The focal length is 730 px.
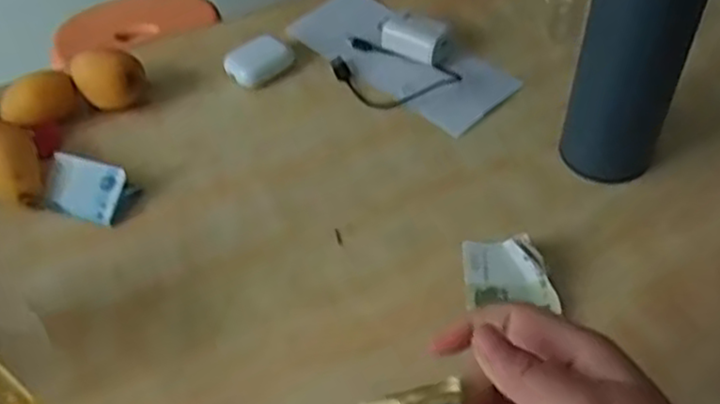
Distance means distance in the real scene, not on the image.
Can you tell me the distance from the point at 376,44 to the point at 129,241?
0.280 meters

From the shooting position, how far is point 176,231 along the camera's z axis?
54.1 centimetres

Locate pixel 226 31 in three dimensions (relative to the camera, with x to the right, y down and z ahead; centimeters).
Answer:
(-12.6, -16.0, 68.5)

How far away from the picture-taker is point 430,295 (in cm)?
49.4

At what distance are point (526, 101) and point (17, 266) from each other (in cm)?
41.3

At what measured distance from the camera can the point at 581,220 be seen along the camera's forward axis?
1.716 feet

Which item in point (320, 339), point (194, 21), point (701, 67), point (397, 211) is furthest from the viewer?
point (194, 21)

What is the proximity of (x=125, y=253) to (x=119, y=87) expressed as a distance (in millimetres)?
159

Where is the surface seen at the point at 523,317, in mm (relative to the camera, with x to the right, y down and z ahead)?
(72, 51, 323)

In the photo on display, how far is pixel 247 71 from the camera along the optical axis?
0.638m

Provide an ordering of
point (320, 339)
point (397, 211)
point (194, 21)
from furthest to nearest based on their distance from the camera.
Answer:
1. point (194, 21)
2. point (397, 211)
3. point (320, 339)

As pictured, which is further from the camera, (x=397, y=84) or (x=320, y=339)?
(x=397, y=84)

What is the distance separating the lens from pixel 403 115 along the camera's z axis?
60.3 cm

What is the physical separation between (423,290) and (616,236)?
0.461ft

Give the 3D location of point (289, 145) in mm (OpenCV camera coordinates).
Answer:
(-58, -46, 593)

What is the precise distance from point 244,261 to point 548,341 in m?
0.263

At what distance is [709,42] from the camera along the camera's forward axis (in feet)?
2.076

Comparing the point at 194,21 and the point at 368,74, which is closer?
the point at 368,74

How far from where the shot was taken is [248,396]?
1.529 feet

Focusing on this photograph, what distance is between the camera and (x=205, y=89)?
0.640 metres

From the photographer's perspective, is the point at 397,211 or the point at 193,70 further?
the point at 193,70

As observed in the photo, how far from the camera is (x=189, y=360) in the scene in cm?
47.9

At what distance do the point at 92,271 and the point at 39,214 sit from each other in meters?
0.079
